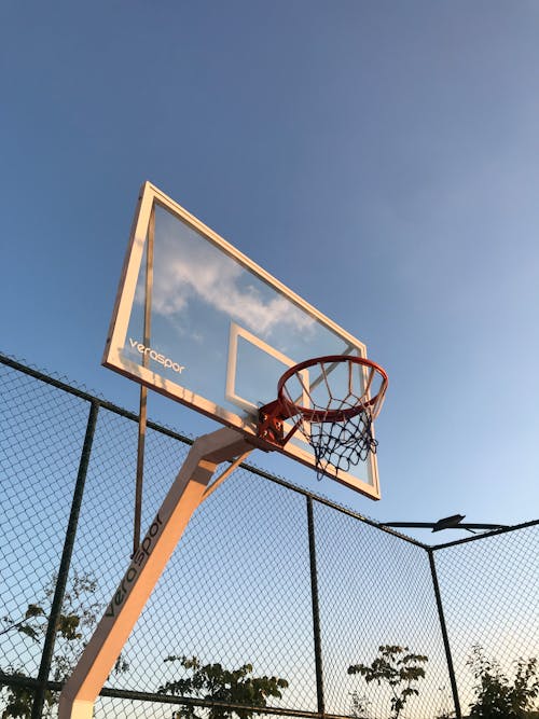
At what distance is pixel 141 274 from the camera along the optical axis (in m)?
3.53

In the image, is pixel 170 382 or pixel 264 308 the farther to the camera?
pixel 264 308

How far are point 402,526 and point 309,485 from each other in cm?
195

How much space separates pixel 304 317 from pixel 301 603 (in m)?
2.53

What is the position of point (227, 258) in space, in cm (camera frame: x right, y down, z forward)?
(-31, -77, 425)

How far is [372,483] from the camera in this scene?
4316mm

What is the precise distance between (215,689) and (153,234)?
3.22 meters

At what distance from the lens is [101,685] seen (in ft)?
9.18

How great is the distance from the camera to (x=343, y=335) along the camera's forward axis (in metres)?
4.92

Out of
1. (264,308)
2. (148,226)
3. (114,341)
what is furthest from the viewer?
(264,308)

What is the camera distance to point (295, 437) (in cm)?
381

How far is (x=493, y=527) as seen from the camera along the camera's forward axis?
710cm

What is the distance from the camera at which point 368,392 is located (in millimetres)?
3857

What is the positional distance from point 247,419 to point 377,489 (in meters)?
1.41

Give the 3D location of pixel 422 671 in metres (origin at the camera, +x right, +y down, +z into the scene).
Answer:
(1.70, 3.47, 6.25)

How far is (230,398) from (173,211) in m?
1.37

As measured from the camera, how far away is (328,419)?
3.88 meters

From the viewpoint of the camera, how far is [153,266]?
3.66 meters

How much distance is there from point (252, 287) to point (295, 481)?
225 centimetres

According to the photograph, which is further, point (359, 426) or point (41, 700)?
point (359, 426)

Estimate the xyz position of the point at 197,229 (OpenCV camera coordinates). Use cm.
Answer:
(-52, -95, 407)

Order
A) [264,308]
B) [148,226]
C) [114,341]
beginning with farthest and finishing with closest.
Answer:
1. [264,308]
2. [148,226]
3. [114,341]
